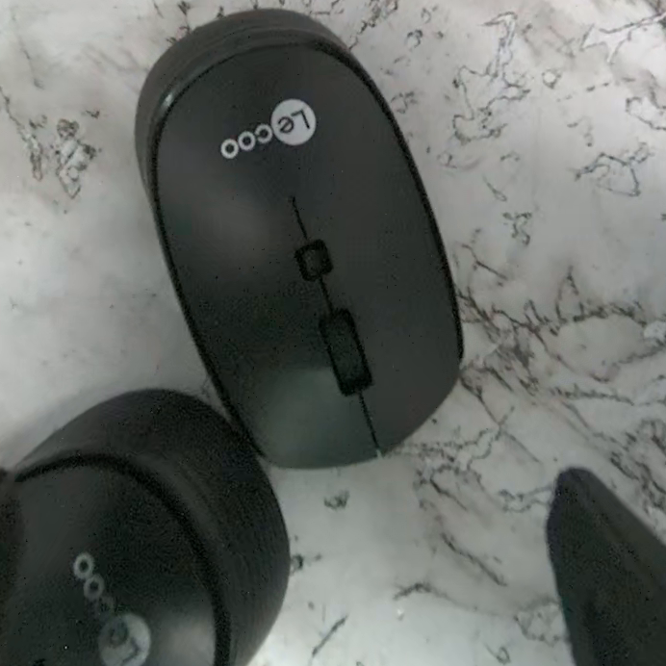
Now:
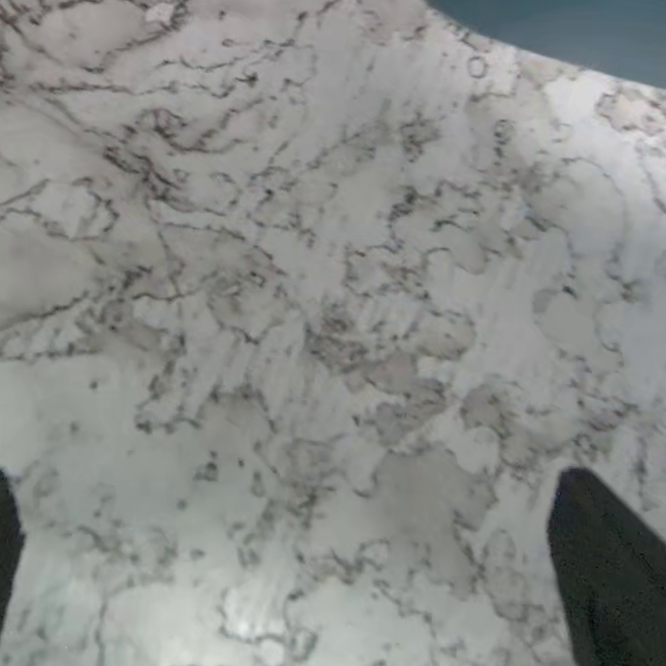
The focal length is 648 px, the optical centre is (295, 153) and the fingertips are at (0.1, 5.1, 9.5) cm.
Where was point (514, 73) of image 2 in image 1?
out of view
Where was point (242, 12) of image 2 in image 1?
out of view
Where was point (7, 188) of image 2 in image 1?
[532, 480]
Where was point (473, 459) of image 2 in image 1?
out of view
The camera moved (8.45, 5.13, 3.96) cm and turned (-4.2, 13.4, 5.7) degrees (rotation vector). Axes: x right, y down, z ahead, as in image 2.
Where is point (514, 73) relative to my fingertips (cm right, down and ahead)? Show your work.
Same point in image 1: out of view, so can't triangulate
Depth ≈ 16.5 cm
Right of the camera = (x - centre x) * depth / focal length = (514 - 295) * 16.5 / 648 = 5.6 cm
Down from the camera = (y - centre y) * depth / focal length = (73 - 153) * 16.5 / 648 = -2.0 cm
Offset = (right, down, depth) - fingertips = (5.6, -2.0, 16.5) - (0.1, 5.1, 9.5) = (5.5, -7.1, 7.0) cm
Would closing now pinch that exact spot? no
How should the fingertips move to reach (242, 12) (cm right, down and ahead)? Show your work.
Same point in image 1: out of view, so can't triangulate
Depth ≈ 15.0 cm
Right of the camera ≈ -1.2 cm
Down from the camera ≈ -3.0 cm
Offset = (right, down, depth) - fingertips = (-1.2, -3.0, 15.0) - (0.1, 5.1, 9.5) = (-1.3, -8.1, 5.5) cm
Would closing now pinch that exact spot? no
